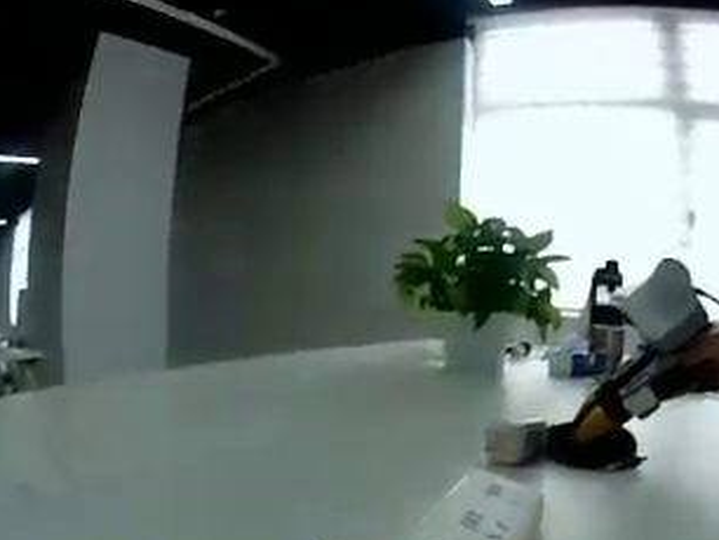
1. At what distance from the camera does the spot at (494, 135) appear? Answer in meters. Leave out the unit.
2.86
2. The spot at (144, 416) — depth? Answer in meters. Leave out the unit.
0.60
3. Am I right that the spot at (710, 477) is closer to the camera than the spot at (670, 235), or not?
Yes
